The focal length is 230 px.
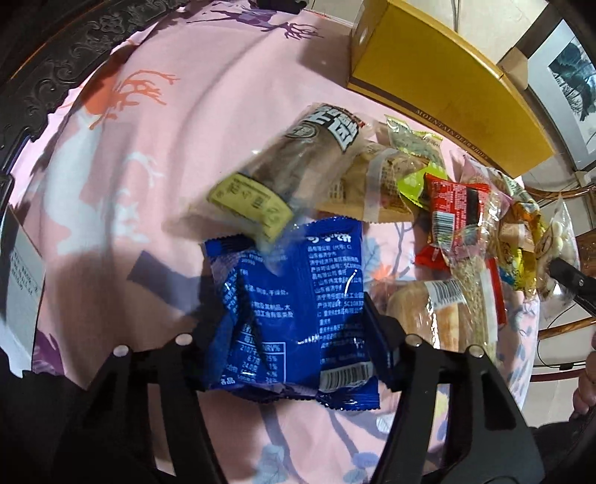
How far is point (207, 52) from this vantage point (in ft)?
0.65

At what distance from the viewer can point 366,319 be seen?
0.10m

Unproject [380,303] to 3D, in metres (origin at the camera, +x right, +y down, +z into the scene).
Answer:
(0.058, 0.047, 0.148)

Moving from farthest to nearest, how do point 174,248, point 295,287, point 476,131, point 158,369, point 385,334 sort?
1. point 476,131
2. point 174,248
3. point 295,287
4. point 385,334
5. point 158,369

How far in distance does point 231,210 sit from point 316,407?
0.434ft

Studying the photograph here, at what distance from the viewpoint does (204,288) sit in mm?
129

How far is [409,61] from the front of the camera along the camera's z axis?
15.9cm

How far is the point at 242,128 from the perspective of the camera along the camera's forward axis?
0.17 metres

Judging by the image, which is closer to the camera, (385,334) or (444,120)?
(385,334)

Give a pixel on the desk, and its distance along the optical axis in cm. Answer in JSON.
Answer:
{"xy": [168, 130], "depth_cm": 15.1}

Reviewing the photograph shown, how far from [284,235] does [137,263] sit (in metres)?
0.09

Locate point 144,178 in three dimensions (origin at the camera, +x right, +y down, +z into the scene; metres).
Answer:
(-0.105, -0.040, 0.127)

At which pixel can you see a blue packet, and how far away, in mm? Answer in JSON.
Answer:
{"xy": [294, 297], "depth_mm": 99}

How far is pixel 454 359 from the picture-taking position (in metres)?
0.06

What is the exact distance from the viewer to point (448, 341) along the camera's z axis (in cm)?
11.0

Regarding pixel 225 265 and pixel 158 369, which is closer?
pixel 158 369

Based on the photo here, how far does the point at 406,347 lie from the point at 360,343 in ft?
0.10

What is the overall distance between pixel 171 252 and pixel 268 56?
0.25 metres

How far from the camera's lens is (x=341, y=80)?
8.78 inches
